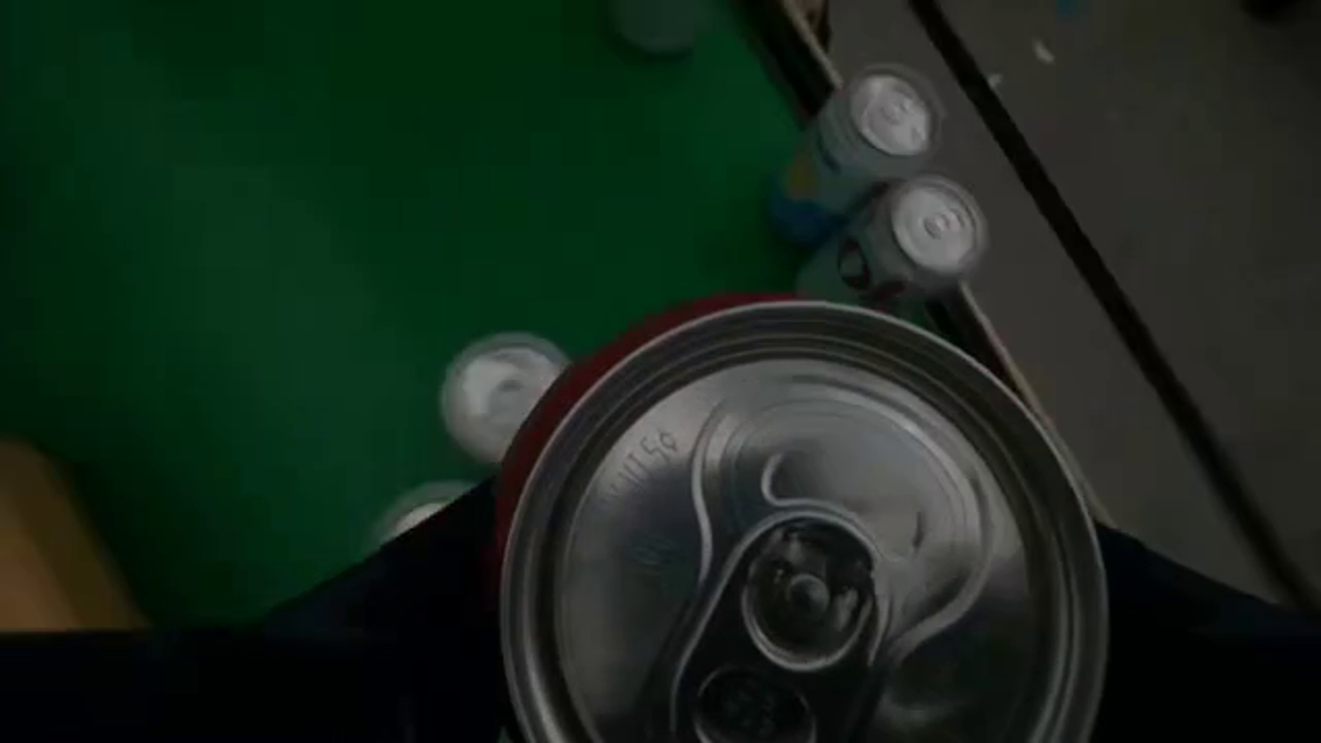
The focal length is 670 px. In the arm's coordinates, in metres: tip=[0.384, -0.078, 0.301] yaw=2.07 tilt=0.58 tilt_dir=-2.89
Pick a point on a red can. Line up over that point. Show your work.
Red can: pixel (795, 527)
Where the gripper would land: (725, 488)
Gap right in the picture ≈ -0.002 m
Gap up in the picture ≈ -0.006 m
Picture right, in the arm's axes = (cos(yaw), sin(yaw)) = (cos(2.07), sin(2.07)) = (-0.479, 0.878)
Picture up, in the arm's axes = (-sin(yaw), cos(yaw)) = (-0.878, -0.479)
Move = gap right · picture right + gap up · picture up = -0.002 · (-0.479, 0.878) + (-0.006) · (-0.878, -0.479) = (0.006, 0.001) m
Target = tip + move = (0.384, -0.078) + (0.006, 0.001) = (0.390, -0.077) m
Distance to move = √(0.006² + 0.001²) = 0.006 m
Lined up to begin with (within 0.02 m)? 0.006 < 0.02, so yes
